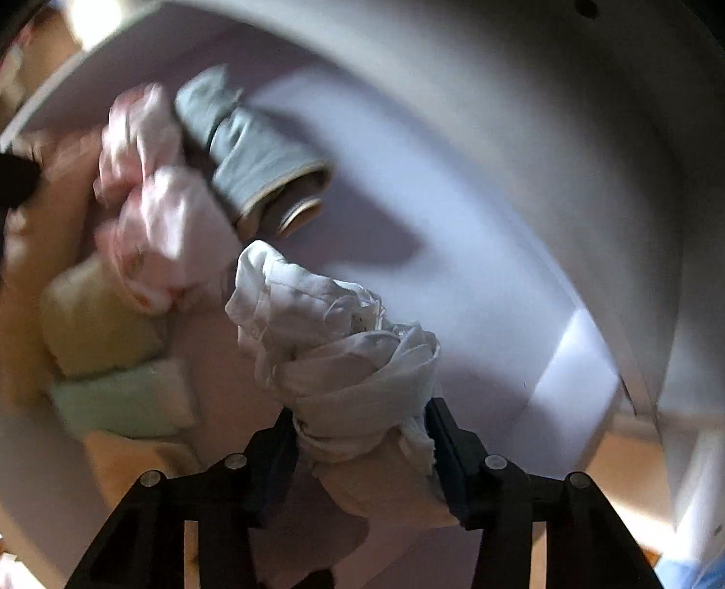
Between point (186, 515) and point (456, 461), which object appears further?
point (456, 461)

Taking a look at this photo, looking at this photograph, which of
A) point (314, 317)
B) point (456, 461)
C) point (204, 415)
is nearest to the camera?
point (456, 461)

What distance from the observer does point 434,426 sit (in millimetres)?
88

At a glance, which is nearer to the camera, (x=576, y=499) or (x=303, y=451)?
(x=576, y=499)

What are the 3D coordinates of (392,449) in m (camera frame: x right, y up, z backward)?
(0.009, -0.048, -0.085)

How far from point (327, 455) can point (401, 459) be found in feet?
0.077

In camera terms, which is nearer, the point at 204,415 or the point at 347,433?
the point at 347,433

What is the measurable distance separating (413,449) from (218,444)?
0.792 feet

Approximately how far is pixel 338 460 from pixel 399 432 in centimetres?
2.1

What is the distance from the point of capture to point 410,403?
3.34 inches

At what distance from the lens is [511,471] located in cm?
6.3

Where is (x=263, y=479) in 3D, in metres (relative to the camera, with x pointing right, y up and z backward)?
(-0.026, -0.046, -0.063)

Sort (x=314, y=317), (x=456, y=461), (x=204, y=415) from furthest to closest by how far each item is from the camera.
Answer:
1. (x=204, y=415)
2. (x=314, y=317)
3. (x=456, y=461)

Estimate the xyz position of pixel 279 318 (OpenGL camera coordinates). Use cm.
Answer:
(-2.7, -0.7, -9.4)

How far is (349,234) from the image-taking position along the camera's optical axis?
300 millimetres

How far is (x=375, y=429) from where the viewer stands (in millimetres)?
82

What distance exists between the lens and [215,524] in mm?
43

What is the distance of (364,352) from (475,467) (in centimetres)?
4.6

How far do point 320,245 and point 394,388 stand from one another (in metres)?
0.227

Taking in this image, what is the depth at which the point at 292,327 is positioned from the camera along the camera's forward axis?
94 millimetres

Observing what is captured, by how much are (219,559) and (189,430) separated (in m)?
0.256

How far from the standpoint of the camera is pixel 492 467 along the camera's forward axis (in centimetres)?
6.4

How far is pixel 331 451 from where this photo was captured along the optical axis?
0.082m
